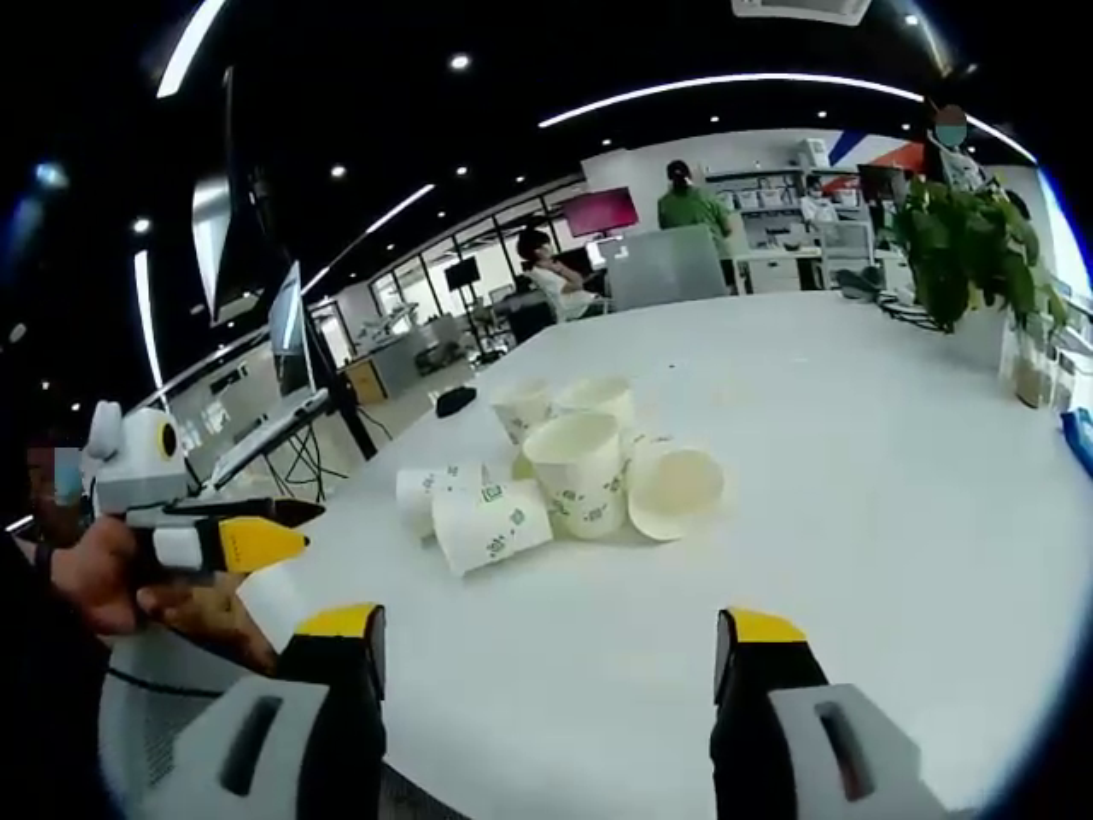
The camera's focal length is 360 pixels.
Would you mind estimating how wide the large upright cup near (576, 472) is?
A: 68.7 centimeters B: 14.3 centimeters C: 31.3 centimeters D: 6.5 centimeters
D: 6.5 centimeters

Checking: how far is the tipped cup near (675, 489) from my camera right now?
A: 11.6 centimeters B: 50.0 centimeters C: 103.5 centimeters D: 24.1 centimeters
D: 24.1 centimeters

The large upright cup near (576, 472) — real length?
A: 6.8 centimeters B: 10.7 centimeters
B: 10.7 centimeters

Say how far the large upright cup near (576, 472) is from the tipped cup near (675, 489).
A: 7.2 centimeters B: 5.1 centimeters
A: 7.2 centimeters

